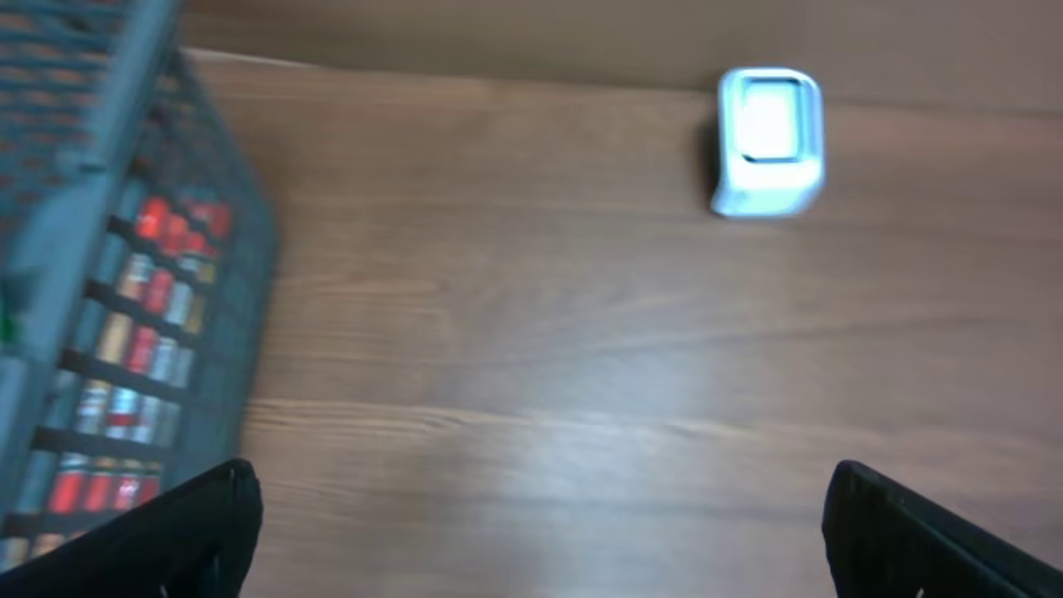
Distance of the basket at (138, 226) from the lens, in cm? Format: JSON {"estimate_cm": 29.8}
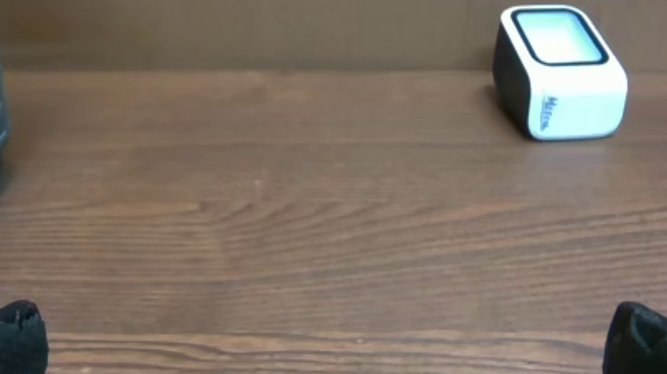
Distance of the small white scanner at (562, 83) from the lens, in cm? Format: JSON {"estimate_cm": 45.8}
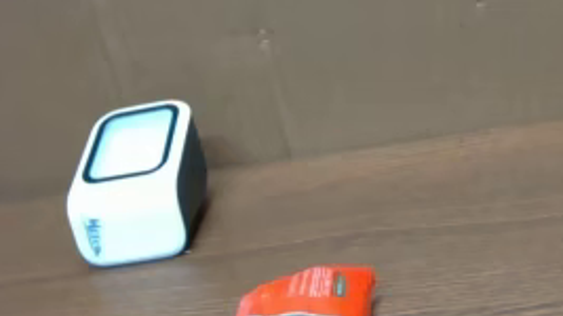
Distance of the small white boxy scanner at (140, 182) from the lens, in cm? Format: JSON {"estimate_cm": 51.5}
